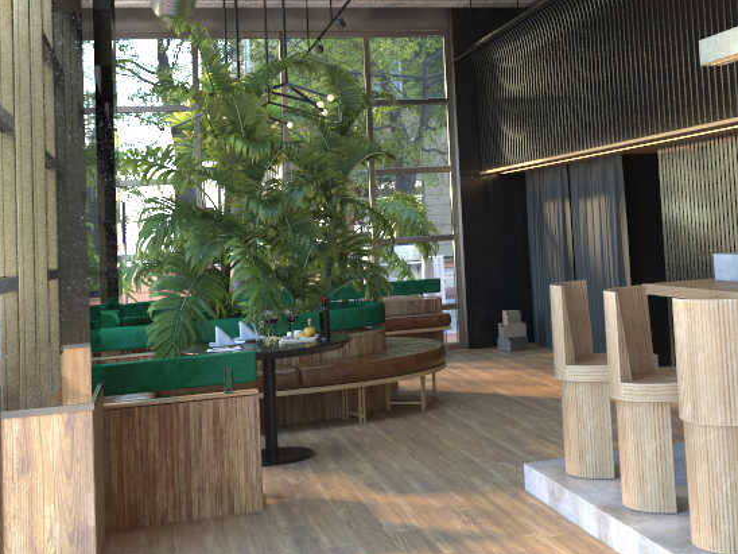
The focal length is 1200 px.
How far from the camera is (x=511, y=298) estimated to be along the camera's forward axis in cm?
1424

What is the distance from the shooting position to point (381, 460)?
311 inches

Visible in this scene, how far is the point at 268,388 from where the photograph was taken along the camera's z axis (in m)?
8.26

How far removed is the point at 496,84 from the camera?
1330 cm

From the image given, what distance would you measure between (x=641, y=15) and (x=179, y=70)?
630 cm

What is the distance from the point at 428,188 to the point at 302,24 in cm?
241

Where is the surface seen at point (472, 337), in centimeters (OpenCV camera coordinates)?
(121, 71, 1418)

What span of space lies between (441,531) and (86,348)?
1859mm

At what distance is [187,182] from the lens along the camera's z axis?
418 inches

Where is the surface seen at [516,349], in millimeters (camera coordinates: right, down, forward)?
(1657, 821, 13570)

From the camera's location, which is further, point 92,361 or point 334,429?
point 334,429

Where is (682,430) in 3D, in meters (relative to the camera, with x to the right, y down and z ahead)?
(2.08, 1.04, 7.96)

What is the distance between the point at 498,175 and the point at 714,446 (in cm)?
977

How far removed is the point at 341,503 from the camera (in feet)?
22.3

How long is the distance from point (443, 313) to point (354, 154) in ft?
12.6

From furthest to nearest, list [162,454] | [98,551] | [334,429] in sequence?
[334,429], [162,454], [98,551]

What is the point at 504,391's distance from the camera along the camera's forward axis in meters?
10.5

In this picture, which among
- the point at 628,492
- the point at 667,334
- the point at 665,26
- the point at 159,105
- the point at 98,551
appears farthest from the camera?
the point at 159,105

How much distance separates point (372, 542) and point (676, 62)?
4438 mm

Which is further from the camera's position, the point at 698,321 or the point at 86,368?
the point at 86,368

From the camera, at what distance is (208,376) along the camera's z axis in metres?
6.75

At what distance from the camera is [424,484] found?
7.06 meters

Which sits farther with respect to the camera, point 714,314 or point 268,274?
point 268,274
